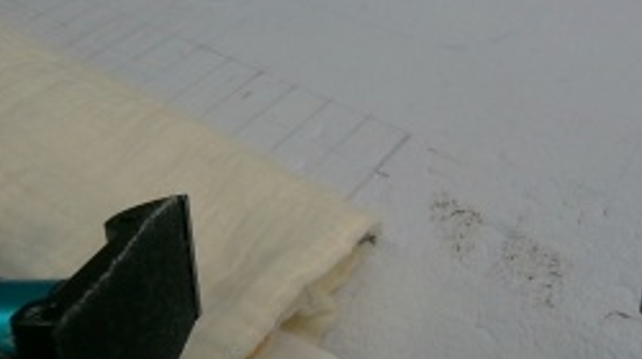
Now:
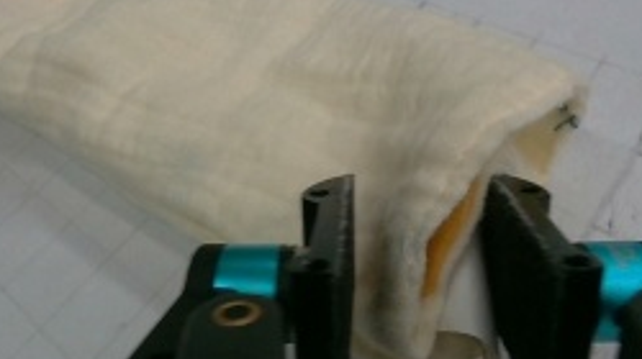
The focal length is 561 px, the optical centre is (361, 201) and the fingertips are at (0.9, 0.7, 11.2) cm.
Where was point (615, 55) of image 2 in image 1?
[377, 113]
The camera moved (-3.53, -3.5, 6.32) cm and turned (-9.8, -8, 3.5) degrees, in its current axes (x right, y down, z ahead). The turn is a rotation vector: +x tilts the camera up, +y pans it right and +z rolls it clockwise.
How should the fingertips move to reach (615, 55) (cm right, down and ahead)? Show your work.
Match in image 1: (377, 113)
Lens distortion: small
Corrected for the turn = (377, 113) rotated by (9.8, 8, -3.5) degrees = (450, 6)
Shift in x = 450 - 615 = -165 px
Pixels from centre = 450 - 361 = 89 px
Depth = (focal length · move right - pixels from centre · move ahead) / shift = (561 · (-3.53) - 89 · 6.32) / (-165) = (-1980.33 - 562.48) / (-165) = -2542.81 / (-165) = 15.4 cm
Right of the camera = (x - centre x) · depth / focal length = (615 - 361) · 15.4 / 561 = 7.0 cm
Down from the camera = (y - centre y) · depth / focal length = (55 - 201) · 15.4 / 561 = -4.0 cm
From the fingertips = (right, down, depth) - fingertips = (7.0, -4.0, 15.4) - (0.9, 0.7, 11.2) = (6.1, -4.7, 4.2) cm
Would closing now pinch that exact spot? no
